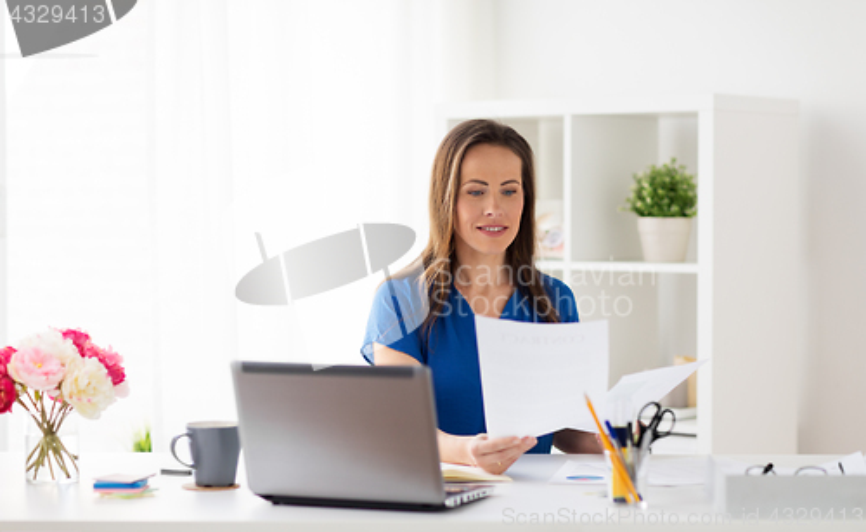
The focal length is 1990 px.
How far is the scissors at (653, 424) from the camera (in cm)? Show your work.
Edge pixels: (651, 401), (650, 446)
True size across the view ~ 7.1 cm
Size in the image = sqrt((651 - 650)**2 + (446 - 401)**2) = 45 px
Depth = focal length * true size / size in the image = 1990 * 7.1 / 45 = 314.0 cm
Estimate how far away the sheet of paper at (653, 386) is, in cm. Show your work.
Edge pixels: (603, 412), (706, 360)
True size across the view ~ 19.0 cm
Size in the image = sqrt((706 - 603)**2 + (412 - 360)**2) = 115 px
Depth = focal length * true size / size in the image = 1990 * 19.0 / 115 = 328.8 cm
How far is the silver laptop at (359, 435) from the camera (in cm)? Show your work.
Edge pixels: (246, 481), (486, 487)
True size across the view ~ 36.8 cm
Size in the image = sqrt((486 - 246)**2 + (487 - 481)**2) = 240 px
Depth = focal length * true size / size in the image = 1990 * 36.8 / 240 = 305.1 cm
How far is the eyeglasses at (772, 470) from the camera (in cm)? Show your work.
Edge pixels: (745, 469), (826, 469)
True size across the view ~ 12.6 cm
Size in the image = 826 - 745 = 81 px
Depth = focal length * true size / size in the image = 1990 * 12.6 / 81 = 309.6 cm
